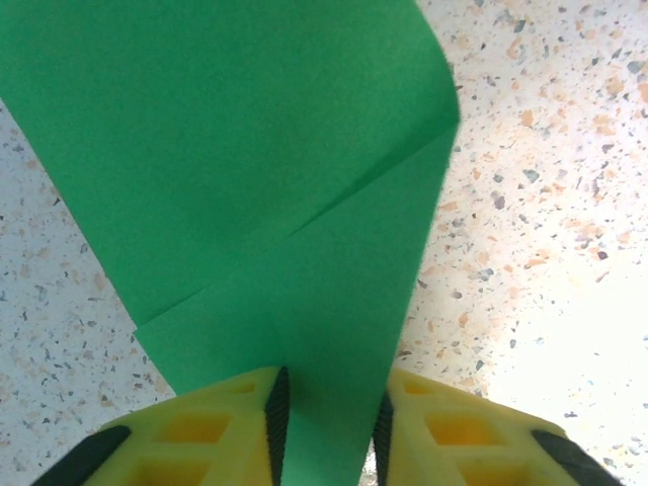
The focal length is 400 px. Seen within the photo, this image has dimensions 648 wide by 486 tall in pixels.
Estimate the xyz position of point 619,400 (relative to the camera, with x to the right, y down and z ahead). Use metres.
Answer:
(0.073, 0.039, 0.096)

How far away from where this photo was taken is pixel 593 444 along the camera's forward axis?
0.098 meters

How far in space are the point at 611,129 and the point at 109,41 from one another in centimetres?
12.9

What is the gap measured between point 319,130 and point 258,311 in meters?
0.049

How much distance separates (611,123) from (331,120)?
6.7 cm

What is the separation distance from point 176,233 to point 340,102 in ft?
0.185

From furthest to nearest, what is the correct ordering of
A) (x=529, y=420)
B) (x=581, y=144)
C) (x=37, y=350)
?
(x=37, y=350) > (x=581, y=144) > (x=529, y=420)

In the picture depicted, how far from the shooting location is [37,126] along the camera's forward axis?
4.52 inches

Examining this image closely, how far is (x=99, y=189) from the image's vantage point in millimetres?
113

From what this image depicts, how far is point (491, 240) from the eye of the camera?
9.9cm

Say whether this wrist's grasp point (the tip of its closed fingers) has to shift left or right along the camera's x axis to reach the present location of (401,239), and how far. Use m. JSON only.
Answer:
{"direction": "right", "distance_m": 0.017}

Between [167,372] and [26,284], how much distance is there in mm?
55

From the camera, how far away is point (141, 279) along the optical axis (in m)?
0.114

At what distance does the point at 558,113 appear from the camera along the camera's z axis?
0.095 m

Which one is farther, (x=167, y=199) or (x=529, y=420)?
(x=167, y=199)

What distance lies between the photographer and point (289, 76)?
0.321 ft

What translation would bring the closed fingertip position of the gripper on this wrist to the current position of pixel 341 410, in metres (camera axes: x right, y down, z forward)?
(0.003, 0.008, 0.005)

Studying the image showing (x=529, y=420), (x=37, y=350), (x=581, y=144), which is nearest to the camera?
(x=529, y=420)

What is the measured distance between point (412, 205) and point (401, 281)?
19 millimetres

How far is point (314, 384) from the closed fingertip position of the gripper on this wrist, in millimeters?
8

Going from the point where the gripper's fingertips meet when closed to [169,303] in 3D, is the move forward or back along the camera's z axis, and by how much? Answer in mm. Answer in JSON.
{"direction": "forward", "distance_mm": 19}

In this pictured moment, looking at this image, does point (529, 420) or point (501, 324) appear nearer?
point (529, 420)

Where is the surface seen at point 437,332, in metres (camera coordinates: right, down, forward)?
(0.030, 0.024, 0.103)

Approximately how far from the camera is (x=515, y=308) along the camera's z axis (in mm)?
99

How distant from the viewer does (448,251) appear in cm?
10.1

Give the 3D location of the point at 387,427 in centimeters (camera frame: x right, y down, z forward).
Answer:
(1.3, 3.7, 7.9)

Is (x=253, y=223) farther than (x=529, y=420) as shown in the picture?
Yes
